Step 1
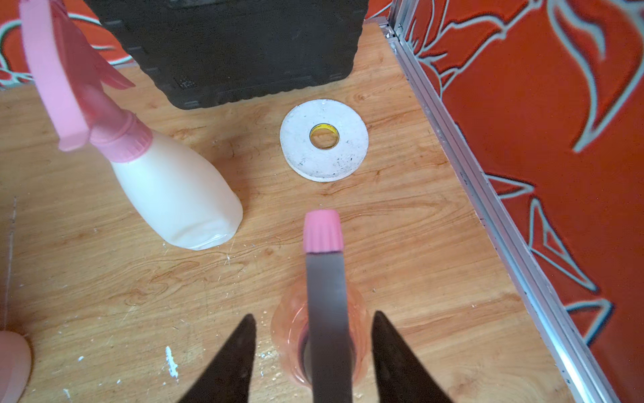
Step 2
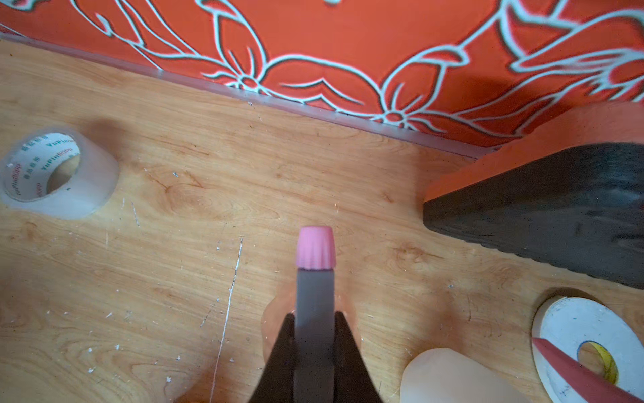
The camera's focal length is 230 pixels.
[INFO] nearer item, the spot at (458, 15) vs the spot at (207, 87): The spot at (458, 15)
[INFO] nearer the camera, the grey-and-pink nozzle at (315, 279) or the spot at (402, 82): The grey-and-pink nozzle at (315, 279)
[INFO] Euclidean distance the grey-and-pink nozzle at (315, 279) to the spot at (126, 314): 28 cm
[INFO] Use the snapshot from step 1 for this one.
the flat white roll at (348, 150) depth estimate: 30 cm
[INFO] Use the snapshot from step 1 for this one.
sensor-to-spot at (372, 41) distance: 40 cm
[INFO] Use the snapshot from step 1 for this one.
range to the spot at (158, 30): 22 cm
